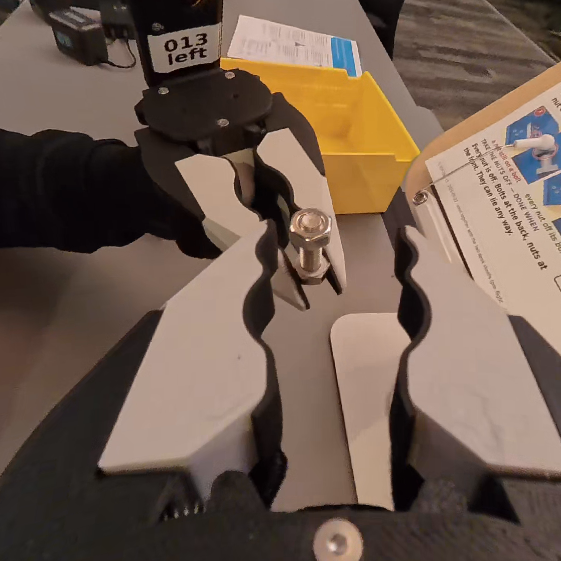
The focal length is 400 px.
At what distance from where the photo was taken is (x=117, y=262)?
1.461ft

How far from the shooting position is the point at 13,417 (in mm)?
344

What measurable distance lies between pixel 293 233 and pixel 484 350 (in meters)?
0.098

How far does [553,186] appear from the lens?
23.1 centimetres

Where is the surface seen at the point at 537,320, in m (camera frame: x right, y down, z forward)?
(0.141, 0.022, 0.201)

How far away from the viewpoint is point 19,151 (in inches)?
12.83

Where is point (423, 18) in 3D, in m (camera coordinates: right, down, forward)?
(1.251, -2.250, 3.255)

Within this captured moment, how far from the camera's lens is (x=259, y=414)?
72 mm

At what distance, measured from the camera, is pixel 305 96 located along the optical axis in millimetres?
590

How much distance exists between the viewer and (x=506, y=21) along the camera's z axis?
11.631 feet

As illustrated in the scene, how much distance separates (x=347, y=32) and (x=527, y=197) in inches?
37.07

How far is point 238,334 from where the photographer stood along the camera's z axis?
0.089 m

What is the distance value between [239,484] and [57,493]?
2.6 centimetres

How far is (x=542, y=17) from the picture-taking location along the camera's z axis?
3.747 meters

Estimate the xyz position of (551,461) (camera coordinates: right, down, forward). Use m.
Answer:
(0.043, 0.028, 0.058)
